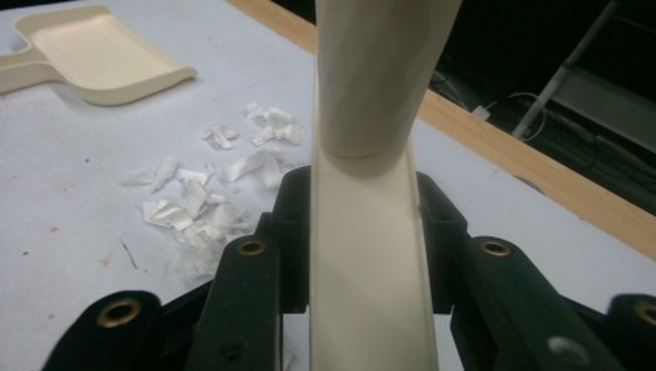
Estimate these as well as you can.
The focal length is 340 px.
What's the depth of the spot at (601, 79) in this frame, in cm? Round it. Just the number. 123
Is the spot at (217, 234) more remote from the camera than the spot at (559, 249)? No
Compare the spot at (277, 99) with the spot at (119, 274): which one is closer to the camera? spot at (119, 274)
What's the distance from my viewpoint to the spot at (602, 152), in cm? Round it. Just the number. 158
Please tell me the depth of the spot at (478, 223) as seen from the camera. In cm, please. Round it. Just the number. 27
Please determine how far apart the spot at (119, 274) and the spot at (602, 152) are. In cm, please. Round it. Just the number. 200
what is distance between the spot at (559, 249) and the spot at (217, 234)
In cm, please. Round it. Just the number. 26
